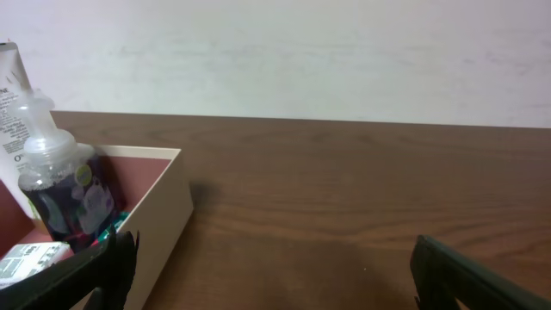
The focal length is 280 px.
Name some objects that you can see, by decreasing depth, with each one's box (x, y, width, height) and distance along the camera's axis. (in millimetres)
white cardboard box: [0, 146, 193, 164], 352 mm
purple soap pump bottle: [9, 90, 109, 162], 275 mm

